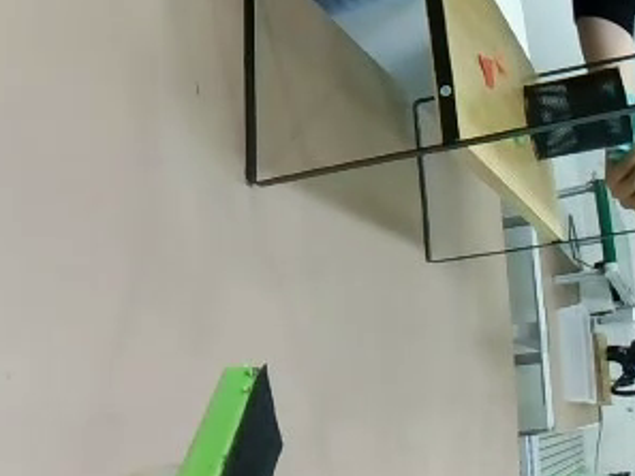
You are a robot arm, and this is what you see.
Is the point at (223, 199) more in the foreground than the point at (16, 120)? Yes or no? No.
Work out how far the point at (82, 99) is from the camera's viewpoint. ~41.3 centimeters.
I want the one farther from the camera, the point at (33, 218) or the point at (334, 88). The point at (334, 88).
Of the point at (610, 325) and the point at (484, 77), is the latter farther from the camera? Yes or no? No.
